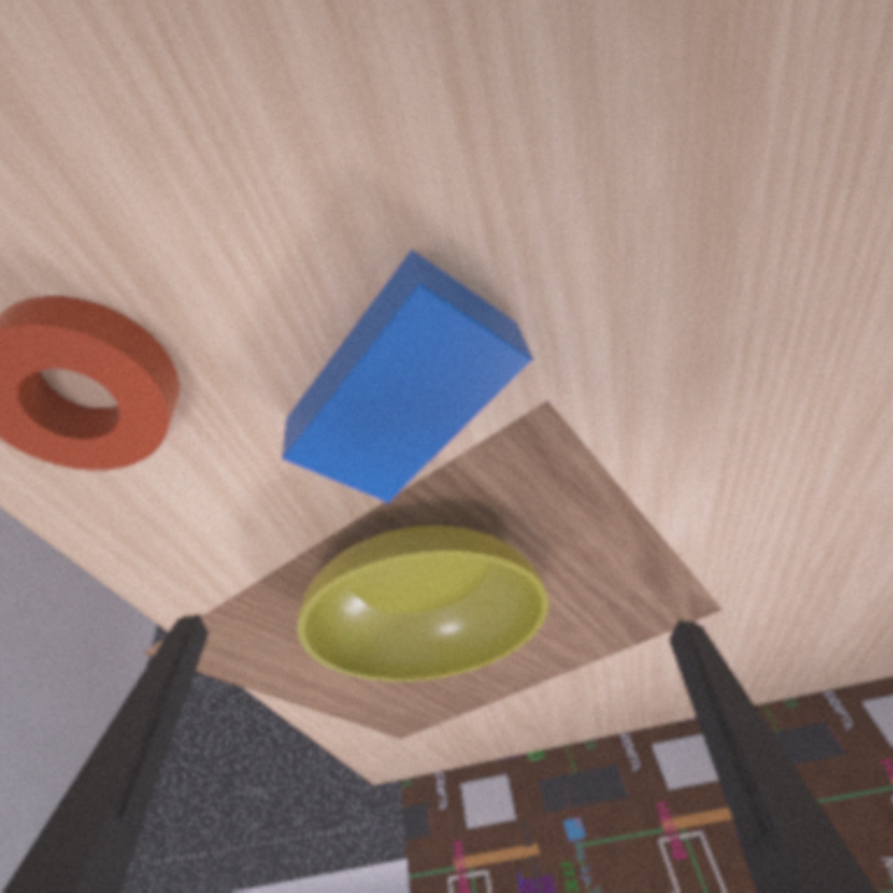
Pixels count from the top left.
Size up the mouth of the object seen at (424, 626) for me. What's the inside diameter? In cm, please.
12.7

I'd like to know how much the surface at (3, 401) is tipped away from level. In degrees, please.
0

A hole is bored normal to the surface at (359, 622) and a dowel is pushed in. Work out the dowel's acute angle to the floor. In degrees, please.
53

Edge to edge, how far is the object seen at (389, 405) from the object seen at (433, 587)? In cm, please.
2.6

